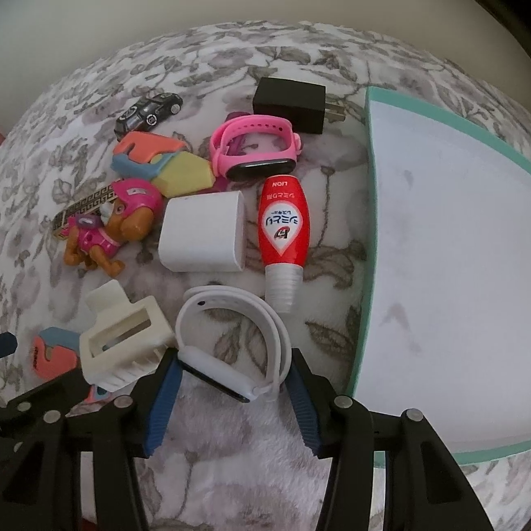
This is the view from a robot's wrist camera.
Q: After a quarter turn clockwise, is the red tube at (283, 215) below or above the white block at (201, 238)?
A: below
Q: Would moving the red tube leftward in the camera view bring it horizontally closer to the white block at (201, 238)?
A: yes
